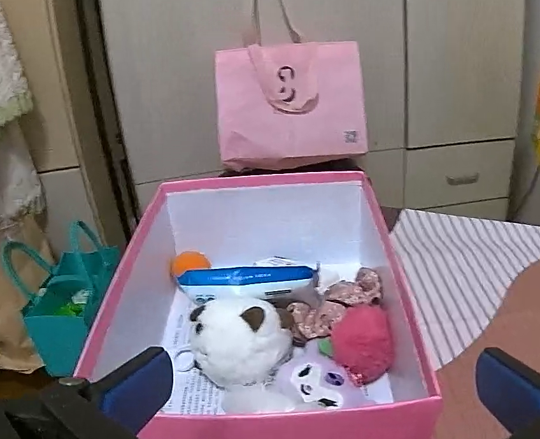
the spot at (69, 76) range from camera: 46 in
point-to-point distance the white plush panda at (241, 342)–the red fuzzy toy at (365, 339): 4 in
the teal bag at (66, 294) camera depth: 43 in
